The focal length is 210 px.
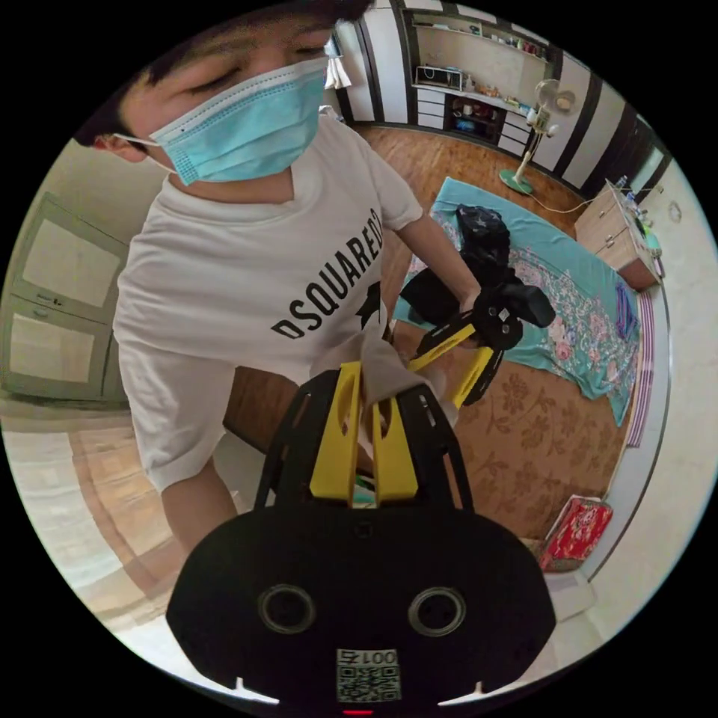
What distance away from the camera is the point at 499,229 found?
960mm

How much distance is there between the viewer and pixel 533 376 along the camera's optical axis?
0.98m

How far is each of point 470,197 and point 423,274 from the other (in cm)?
83.1

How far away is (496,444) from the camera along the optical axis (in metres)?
0.98

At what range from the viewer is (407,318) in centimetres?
109.1

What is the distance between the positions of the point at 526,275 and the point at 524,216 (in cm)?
57.1

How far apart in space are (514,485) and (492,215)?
65.76 inches

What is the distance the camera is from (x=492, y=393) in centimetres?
100.8

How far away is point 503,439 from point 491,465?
16.4 cm

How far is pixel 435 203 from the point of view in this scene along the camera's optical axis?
114.1 centimetres

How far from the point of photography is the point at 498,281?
99.2cm

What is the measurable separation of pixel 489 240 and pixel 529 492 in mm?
1555

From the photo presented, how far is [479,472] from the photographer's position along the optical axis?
97.7cm

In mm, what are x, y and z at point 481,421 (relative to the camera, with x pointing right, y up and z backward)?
(649, -305, -1008)

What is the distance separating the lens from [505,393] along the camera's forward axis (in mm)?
1000

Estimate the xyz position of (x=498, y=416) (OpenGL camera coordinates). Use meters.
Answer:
(0.756, -0.286, -0.995)

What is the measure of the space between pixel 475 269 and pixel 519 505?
1442mm

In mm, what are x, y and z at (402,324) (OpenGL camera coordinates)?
(220, 212, -1095)
